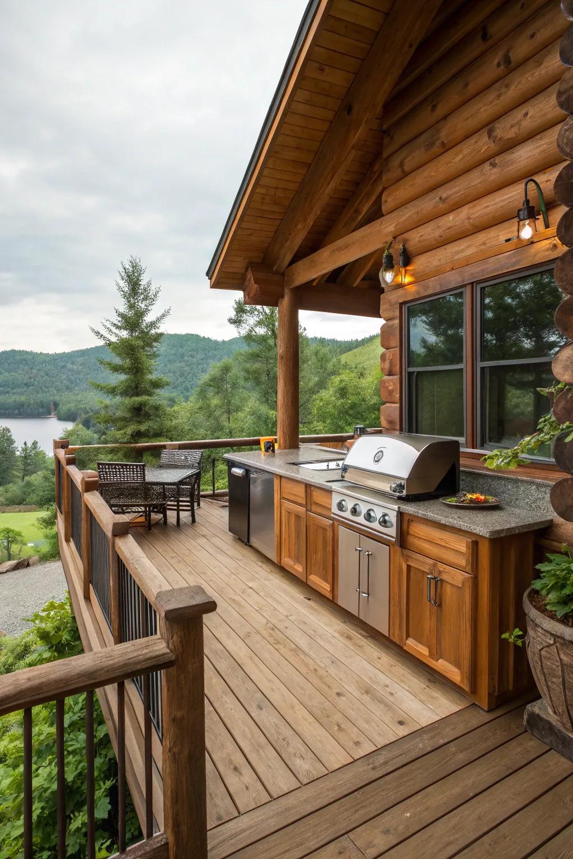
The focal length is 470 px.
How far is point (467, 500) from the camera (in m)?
2.629
